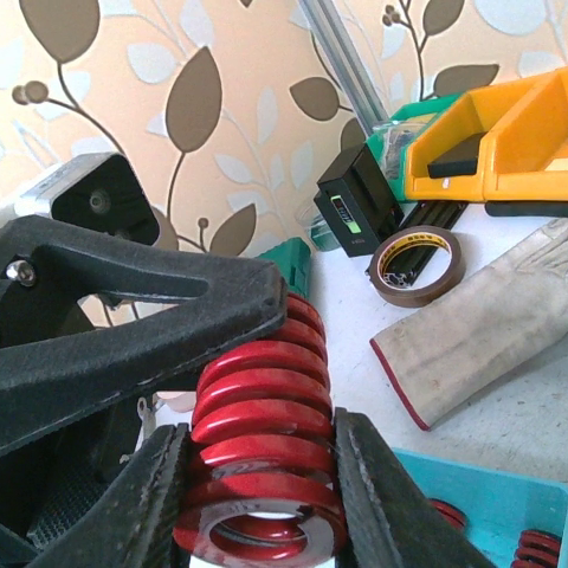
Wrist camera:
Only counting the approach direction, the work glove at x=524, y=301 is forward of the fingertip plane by 26.4 cm.
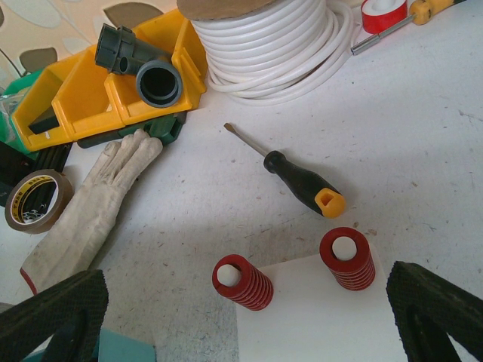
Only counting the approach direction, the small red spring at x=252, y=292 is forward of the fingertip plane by 7.7 cm.
